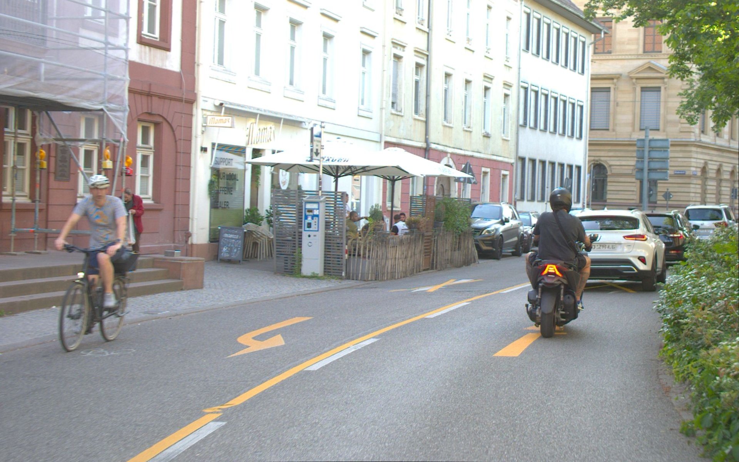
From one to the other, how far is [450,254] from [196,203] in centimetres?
721

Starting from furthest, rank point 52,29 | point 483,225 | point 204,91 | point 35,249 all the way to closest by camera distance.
point 483,225 → point 204,91 → point 35,249 → point 52,29

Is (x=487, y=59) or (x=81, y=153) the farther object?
(x=487, y=59)

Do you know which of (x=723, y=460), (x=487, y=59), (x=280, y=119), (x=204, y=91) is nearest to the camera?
(x=723, y=460)

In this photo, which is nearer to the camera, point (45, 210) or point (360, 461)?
point (360, 461)

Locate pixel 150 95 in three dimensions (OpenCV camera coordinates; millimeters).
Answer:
(-4353, -2611, 26486)

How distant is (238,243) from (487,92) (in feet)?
83.7

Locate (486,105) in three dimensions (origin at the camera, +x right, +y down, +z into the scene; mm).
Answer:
(4864, -4906, 53780)

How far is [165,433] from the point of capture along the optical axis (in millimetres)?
8873

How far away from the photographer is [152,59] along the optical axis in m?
26.6

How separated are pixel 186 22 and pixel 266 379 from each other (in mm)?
17614

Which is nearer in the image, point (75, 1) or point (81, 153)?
point (75, 1)

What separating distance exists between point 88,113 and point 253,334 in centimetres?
707

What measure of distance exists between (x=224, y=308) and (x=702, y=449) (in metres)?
12.5

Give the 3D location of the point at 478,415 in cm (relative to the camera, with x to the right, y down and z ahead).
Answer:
(82, 139, 970)

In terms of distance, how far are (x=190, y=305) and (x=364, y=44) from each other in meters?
21.6

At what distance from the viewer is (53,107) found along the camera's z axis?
21.1m

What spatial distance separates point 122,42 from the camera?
25.3m

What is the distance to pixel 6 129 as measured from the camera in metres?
20.9

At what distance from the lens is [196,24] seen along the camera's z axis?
93.4 ft

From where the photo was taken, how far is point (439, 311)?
19.2 meters

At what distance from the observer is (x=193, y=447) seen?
837cm

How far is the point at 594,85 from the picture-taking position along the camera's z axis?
71562mm
